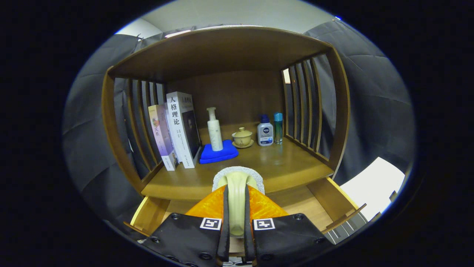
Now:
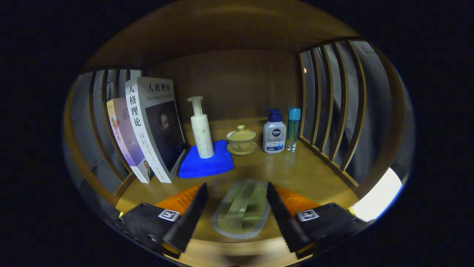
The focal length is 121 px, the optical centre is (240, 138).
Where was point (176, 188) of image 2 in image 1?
[198, 171]
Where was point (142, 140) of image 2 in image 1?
[177, 134]
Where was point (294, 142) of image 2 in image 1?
[281, 137]
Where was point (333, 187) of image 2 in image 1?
[311, 163]
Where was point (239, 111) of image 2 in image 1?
[239, 117]
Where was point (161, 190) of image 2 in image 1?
[184, 174]
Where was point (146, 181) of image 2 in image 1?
[172, 169]
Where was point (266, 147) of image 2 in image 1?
[260, 142]
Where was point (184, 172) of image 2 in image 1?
[204, 159]
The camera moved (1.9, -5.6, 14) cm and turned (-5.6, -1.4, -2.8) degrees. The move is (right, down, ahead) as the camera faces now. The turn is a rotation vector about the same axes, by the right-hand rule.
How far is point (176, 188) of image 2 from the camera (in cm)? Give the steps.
In image 1: (198, 171)
Lens distortion: too large to triangulate
Estimated depth ≈ 22.2 cm
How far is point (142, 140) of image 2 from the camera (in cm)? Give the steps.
In image 1: (177, 134)
Lens distortion: too large to triangulate
Estimated depth ≈ 17.9 cm
